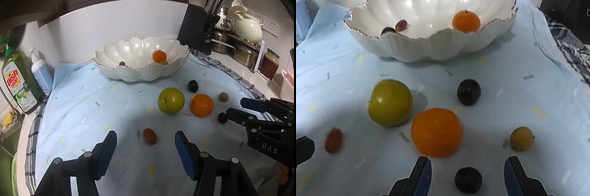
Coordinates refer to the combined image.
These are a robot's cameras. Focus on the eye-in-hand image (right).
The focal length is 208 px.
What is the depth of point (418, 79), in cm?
26.1
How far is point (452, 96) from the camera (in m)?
0.24
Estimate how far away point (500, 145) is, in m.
0.19
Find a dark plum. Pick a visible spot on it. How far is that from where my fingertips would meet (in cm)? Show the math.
Where the fingertips would meet: pixel (469, 162), depth ≈ 12.9 cm
Dark plum: pixel (468, 179), depth ≈ 15.6 cm
Forward = object depth - fingertip depth = 15.6 - 12.9 = 2.7 cm
Right of the fingertips ≈ 0.0 cm
Down from the fingertips ≈ 2.2 cm
Distance = √(forward² + right² + down²) = √(2.7² + 0.0² + 2.2²) = 3.5 cm
